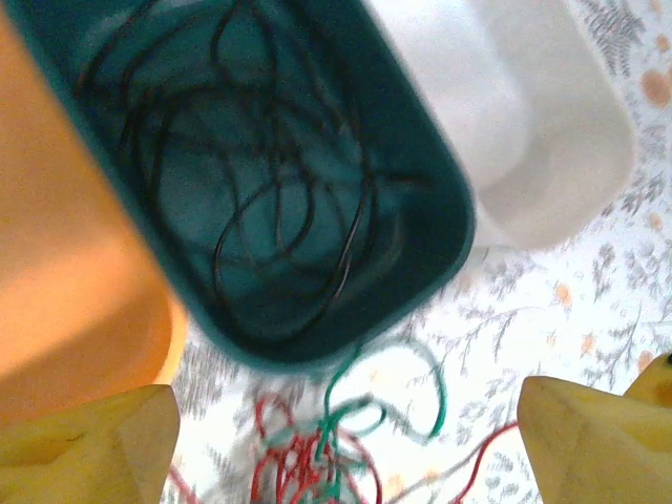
Compared with the white tray @ (x=525, y=138), the orange tray @ (x=63, y=264) is, in distance from the camera, closer.
For horizontal centring in the image, the orange tray @ (x=63, y=264) has to move to the right.
If the white tray @ (x=525, y=138) were picked up and set down at the orange tray @ (x=63, y=264), it would have traveled across the image to the left.
